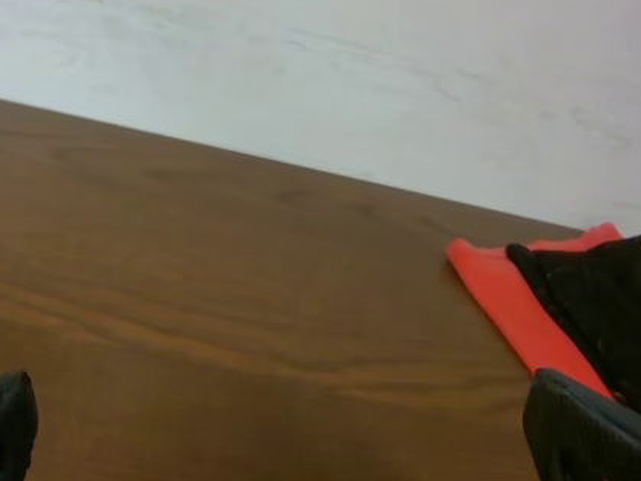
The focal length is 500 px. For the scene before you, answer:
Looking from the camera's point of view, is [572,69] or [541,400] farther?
[572,69]

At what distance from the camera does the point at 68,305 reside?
320mm

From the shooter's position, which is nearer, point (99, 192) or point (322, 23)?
point (99, 192)

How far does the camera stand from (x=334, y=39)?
543mm

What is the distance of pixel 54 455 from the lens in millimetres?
237

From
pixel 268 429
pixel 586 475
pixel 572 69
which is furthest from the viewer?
pixel 572 69

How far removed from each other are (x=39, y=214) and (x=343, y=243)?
0.885ft

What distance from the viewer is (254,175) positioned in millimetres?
555

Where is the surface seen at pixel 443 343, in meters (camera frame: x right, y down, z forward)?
(0.093, 0.079, 0.394)

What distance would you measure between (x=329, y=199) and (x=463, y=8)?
24.6cm

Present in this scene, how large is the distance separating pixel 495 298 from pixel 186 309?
27.7 cm

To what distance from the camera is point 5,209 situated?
38.7 cm

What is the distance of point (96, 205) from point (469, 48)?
1.389 feet

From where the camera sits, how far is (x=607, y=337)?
437 millimetres

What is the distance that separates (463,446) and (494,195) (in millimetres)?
396

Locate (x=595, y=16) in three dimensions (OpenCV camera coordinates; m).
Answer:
(0.289, -0.238, 0.544)

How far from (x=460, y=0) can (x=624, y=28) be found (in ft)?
0.59

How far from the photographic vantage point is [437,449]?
308 millimetres

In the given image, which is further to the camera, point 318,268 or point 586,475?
point 318,268

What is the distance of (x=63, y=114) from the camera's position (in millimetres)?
569

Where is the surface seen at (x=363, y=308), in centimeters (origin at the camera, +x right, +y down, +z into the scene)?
(3.3, 5.4, 40.5)

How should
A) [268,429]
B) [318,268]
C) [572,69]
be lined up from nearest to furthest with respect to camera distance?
[268,429] → [318,268] → [572,69]

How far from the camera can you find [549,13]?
1.776ft
